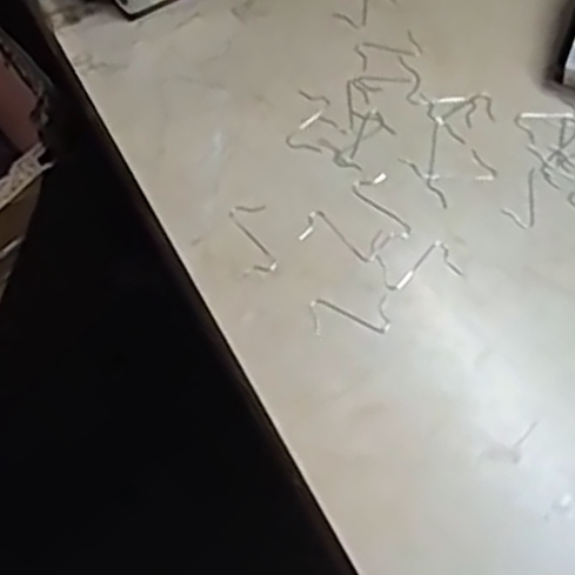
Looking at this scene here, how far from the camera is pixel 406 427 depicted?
39.3cm

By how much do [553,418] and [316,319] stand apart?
0.351 ft

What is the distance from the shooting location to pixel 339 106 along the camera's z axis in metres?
0.46

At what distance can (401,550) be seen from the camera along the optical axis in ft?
1.23

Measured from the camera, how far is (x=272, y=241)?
0.43 meters

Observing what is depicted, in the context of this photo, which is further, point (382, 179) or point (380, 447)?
point (382, 179)

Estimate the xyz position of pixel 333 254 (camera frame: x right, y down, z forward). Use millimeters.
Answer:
(21, -16, 427)

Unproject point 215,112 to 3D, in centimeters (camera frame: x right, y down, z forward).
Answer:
(-3.6, -8.8, 45.8)

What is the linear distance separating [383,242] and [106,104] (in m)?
0.15

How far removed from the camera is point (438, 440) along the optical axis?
391 millimetres

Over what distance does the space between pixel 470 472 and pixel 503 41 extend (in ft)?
0.77

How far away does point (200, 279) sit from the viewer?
41.6cm

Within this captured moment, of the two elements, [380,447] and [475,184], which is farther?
[475,184]

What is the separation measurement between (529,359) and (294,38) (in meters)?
0.20

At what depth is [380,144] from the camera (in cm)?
45.6

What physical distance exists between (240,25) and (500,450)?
0.824 feet

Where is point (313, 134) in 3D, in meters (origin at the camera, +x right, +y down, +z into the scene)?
(0.013, -0.076, 0.455)

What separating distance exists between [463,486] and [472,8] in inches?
10.33

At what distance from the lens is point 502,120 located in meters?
0.47

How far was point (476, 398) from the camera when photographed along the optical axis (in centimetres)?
40.0

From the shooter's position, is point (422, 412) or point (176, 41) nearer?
point (422, 412)
